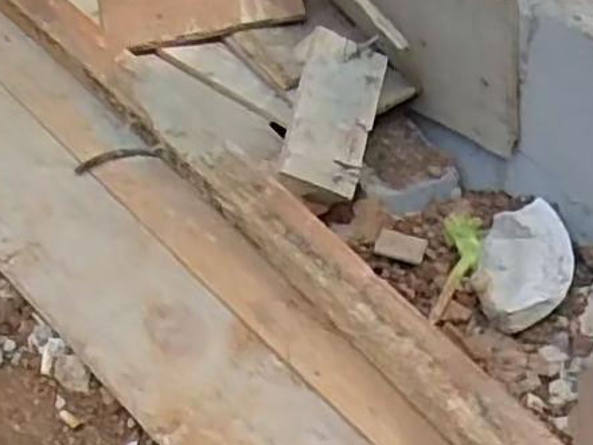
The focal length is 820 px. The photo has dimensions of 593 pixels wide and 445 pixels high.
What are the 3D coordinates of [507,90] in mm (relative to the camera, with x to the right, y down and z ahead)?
(251, -157, 967)

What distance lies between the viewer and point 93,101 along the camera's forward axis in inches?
39.35

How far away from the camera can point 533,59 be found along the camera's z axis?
36.83 inches

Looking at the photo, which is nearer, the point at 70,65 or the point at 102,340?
the point at 102,340

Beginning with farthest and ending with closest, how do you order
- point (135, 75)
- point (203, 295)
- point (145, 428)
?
point (135, 75)
point (203, 295)
point (145, 428)

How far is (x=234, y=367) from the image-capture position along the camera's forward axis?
30.79 inches

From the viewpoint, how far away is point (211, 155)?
898 millimetres

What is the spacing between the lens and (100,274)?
821 millimetres

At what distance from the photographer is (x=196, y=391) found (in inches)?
29.55

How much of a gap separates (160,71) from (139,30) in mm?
103

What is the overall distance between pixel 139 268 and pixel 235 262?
0.10 metres

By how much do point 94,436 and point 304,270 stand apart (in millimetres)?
254

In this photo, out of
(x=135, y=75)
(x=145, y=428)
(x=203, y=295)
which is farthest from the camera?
(x=135, y=75)

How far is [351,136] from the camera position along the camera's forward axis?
0.92 meters

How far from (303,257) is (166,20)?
16.92 inches

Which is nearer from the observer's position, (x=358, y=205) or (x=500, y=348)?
(x=500, y=348)

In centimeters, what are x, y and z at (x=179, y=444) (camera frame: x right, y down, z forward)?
(-10.2, 19.3, 70.8)

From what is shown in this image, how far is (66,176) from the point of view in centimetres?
91.9

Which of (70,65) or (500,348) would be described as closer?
(500,348)

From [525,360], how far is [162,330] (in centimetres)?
38.1

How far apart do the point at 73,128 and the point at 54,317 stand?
29.4cm

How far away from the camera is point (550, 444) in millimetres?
702

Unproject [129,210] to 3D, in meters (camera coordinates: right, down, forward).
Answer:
(-0.184, -0.013, 0.906)
